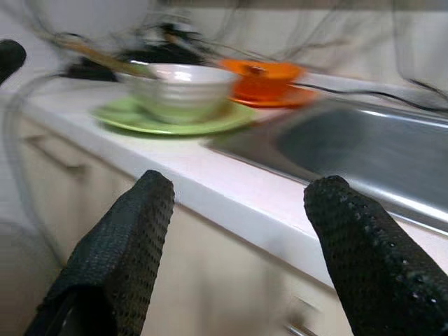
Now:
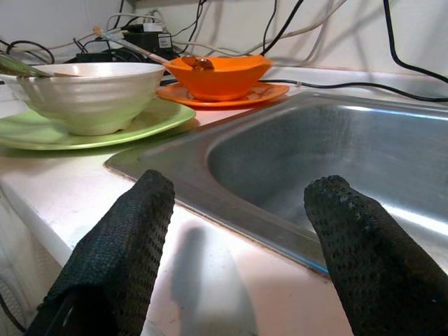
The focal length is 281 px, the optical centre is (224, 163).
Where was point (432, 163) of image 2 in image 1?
[428, 160]
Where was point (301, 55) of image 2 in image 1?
[321, 64]
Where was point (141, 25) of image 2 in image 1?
[172, 24]
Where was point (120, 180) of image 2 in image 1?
[224, 159]
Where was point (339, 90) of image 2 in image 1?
[353, 96]
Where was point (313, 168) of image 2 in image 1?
[331, 160]
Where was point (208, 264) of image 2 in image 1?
hidden
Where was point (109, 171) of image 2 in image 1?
[211, 152]
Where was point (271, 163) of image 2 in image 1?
[302, 154]
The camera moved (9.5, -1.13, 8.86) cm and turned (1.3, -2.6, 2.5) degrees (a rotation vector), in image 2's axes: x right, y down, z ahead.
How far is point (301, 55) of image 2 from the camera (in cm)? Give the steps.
In image 1: (321, 64)
Lens distortion: small
With the camera's turn undone = (321, 64) rotated by (-1.3, 2.6, -2.5) degrees = (330, 65)
Parallax in x = 330 - 301 = 29 px
Pixels from centre = 330 - 224 = 106 px
Depth = (focal length * move right - pixels from centre * move ahead) / parallax = (281 * 9.5 - 106 * 8.86) / 29 = (2669.5 - 939.16) / 29 = 1730.34 / 29 = 59.7 cm
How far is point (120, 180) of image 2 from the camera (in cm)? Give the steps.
In image 1: (224, 159)
Lens distortion: small
With the camera's turn undone = (224, 159) rotated by (-1.3, 2.6, -2.5) degrees = (237, 165)
Parallax in x = 237 - 120 = 117 px
Pixels from centre = 237 - 224 = 13 px
Depth = (focal length * move right - pixels from centre * move ahead) / parallax = (281 * 9.5 - 13 * 8.86) / 117 = (2669.5 - 115.18) / 117 = 2554.32 / 117 = 21.8 cm
